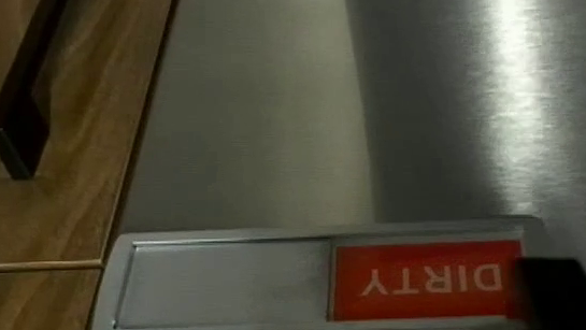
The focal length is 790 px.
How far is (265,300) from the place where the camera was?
301 mm

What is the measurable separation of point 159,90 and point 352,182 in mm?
115

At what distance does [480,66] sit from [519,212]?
0.311 feet

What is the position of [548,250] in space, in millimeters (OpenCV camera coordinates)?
(101, 34, 300)

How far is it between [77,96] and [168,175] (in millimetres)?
101

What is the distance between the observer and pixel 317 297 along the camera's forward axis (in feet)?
0.977

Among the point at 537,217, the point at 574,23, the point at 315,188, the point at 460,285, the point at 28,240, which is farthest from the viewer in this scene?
the point at 574,23

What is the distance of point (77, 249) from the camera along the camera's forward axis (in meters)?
0.365

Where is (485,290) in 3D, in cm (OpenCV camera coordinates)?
(7.3, 4.8, 29.1)

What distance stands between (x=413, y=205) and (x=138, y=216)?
11.7cm

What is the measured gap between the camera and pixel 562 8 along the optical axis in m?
0.410

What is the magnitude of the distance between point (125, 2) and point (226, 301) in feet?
0.794

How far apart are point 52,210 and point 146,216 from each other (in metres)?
0.062

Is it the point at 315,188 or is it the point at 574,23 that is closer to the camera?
the point at 315,188

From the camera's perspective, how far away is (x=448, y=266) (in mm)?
302

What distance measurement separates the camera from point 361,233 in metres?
0.316

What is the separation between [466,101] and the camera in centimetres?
37.0

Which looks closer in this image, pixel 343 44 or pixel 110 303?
pixel 110 303

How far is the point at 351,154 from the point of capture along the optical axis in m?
0.356

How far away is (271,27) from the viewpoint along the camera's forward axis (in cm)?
42.7

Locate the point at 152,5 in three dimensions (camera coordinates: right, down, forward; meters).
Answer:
(-0.079, -0.090, 0.478)

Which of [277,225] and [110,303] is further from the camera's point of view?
[277,225]

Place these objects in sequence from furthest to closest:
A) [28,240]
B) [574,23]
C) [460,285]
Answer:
[574,23]
[28,240]
[460,285]
